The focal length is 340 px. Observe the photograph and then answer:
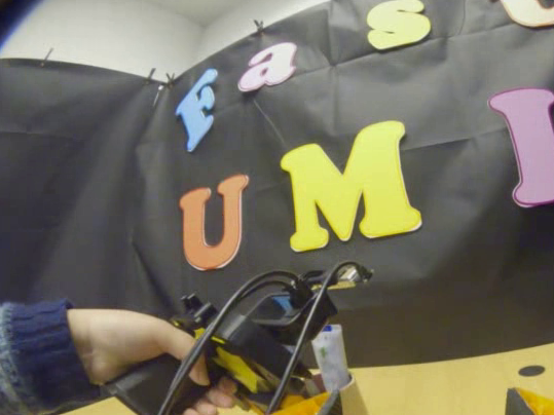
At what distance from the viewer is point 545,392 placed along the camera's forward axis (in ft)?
1.03

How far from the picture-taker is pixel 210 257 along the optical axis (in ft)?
3.58

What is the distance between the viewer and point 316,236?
2.817 ft

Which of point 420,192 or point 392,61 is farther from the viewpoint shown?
point 392,61

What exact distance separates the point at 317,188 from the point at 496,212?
0.47 meters

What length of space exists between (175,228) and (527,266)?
3.775 feet

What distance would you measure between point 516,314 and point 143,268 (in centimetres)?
130.8

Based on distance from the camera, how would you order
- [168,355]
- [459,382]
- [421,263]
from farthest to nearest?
[421,263] > [459,382] > [168,355]

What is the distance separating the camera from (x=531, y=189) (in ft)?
1.67

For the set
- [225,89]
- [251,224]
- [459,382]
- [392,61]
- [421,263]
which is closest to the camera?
[459,382]

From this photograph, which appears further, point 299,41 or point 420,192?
point 299,41

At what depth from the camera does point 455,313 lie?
0.61 m

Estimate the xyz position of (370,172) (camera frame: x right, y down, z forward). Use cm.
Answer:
(22.6, -10.0, 78.6)

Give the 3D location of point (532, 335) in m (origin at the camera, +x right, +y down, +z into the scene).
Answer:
(0.532, 0.318, 0.500)

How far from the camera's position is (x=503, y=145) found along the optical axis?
0.56 m

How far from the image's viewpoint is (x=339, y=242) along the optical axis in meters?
0.81

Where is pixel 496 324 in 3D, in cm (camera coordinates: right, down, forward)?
(46.0, 29.0, 55.3)

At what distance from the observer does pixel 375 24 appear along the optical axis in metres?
0.89

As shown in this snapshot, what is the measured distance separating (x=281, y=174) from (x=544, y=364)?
869mm

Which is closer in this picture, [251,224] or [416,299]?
[416,299]

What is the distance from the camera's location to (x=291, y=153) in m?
0.96

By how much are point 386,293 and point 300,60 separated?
0.89 meters

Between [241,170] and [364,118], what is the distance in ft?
1.45
